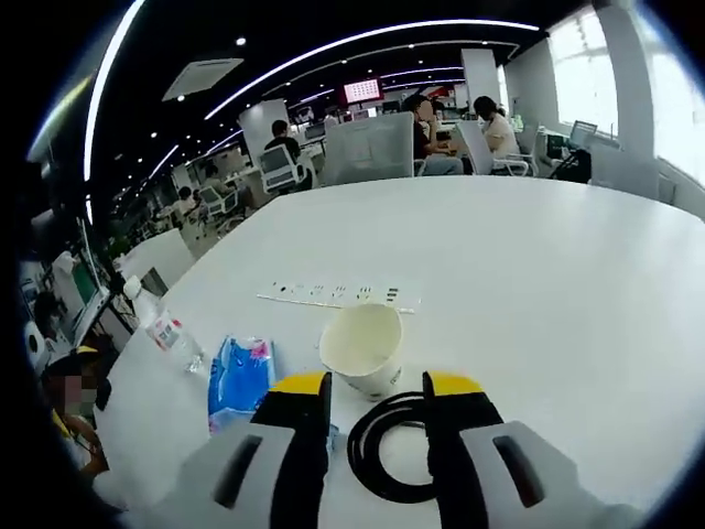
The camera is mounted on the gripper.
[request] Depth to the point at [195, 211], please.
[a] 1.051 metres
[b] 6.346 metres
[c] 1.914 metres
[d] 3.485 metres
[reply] d
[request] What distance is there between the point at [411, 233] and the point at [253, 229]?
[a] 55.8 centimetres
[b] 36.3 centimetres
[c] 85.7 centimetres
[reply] a
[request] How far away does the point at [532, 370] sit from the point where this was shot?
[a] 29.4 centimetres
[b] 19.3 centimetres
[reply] b
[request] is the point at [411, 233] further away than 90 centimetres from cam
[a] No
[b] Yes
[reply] a
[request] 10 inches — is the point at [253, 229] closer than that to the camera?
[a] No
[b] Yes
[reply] a
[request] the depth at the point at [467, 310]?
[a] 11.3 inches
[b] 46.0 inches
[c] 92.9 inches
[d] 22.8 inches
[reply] a
